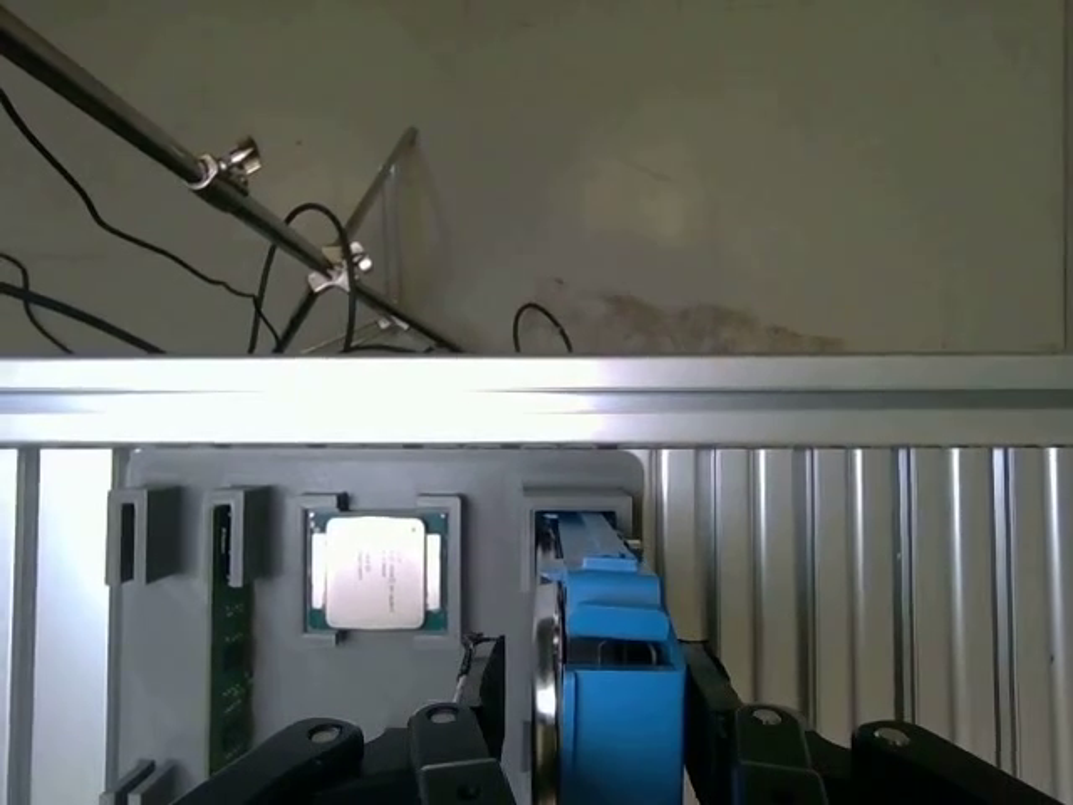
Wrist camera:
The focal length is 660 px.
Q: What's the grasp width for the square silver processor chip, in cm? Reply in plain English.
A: I'd put it at 5 centimetres.
